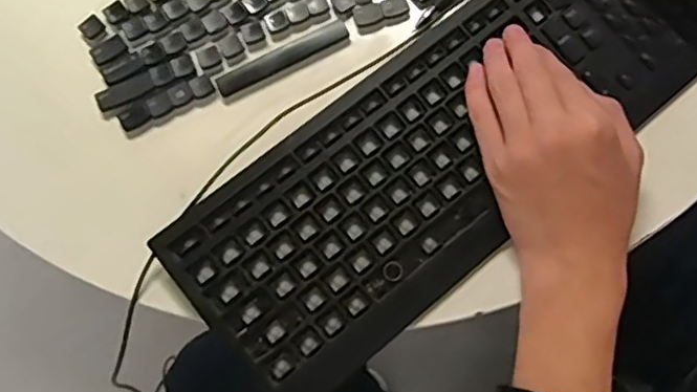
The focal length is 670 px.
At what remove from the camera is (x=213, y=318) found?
44.1 cm

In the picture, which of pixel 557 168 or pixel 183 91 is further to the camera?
pixel 183 91

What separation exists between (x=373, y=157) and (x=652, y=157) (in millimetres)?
197

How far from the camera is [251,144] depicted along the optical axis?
472mm

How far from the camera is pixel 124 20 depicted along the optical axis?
1.642 feet

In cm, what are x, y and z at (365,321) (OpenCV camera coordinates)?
(1.2, 7.8, 43.9)

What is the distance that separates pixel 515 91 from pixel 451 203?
8.7 cm

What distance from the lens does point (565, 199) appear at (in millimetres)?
395

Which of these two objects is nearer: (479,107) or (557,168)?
(557,168)

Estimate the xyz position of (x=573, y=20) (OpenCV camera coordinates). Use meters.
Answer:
(0.162, -0.126, 0.463)

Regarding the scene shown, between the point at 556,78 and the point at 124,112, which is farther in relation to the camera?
the point at 124,112

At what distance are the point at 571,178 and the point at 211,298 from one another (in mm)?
235

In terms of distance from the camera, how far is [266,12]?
0.491 m

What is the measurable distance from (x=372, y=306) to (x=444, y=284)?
0.050 meters

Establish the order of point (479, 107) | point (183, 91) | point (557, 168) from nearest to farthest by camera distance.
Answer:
point (557, 168)
point (479, 107)
point (183, 91)

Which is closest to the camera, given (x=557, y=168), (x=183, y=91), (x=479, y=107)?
(x=557, y=168)

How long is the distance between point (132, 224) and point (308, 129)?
5.25 inches

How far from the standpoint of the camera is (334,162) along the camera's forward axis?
0.453 m

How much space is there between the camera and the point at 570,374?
39.0cm

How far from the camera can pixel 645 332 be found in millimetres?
593

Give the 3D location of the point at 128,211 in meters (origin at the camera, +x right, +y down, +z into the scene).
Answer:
(-0.146, 0.009, 0.472)

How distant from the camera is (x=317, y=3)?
1.608 ft

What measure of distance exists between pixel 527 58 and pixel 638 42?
9.9 centimetres
